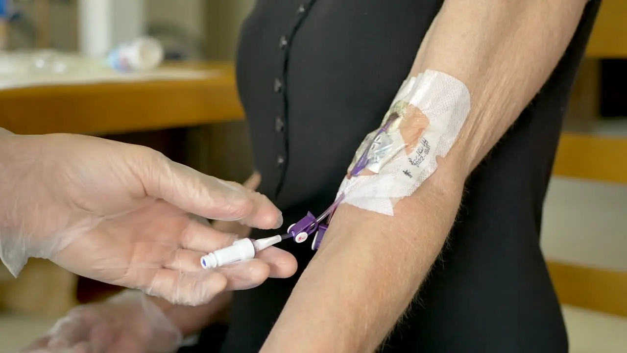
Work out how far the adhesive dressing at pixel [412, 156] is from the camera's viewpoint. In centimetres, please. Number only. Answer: 57.1
